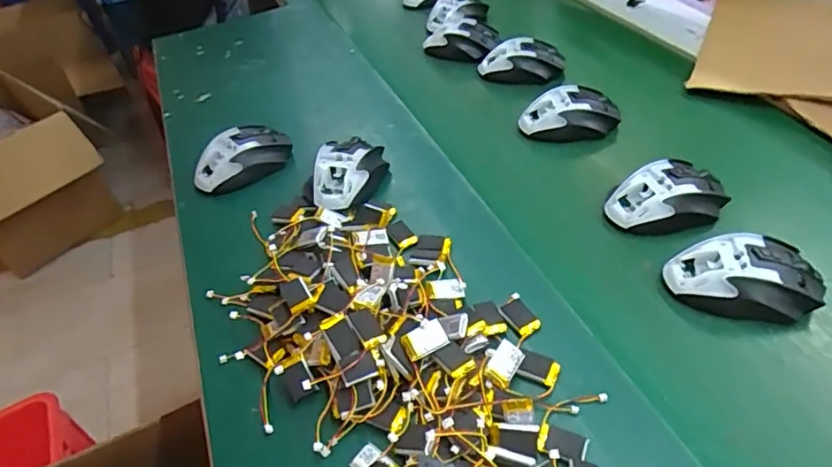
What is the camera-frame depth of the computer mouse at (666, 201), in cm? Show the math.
Edges: (602, 212), (722, 185)
Physical size across the view: about 12.0 cm
Size in the image = sqrt((722 - 602)^2 + (212 - 185)^2) = 123 px
Focal length: about 540 px
Distance from the camera = focal length * physical size / size in the image = 540 * 12.0 / 123 = 52.7 cm
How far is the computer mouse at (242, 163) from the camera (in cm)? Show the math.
Edges: (193, 181), (289, 138)
Physical size across the view: about 12.2 cm
Size in the image = sqrt((289 - 193)^2 + (181 - 138)^2) = 105 px
Distance from the camera = focal length * physical size / size in the image = 540 * 12.2 / 105 = 62.7 cm
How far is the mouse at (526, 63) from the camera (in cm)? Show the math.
Edges: (477, 66), (565, 66)
Physical size across the view: about 12.1 cm
Size in the image = 565 - 477 = 88 px
Distance from the camera = focal length * physical size / size in the image = 540 * 12.1 / 88 = 74.2 cm
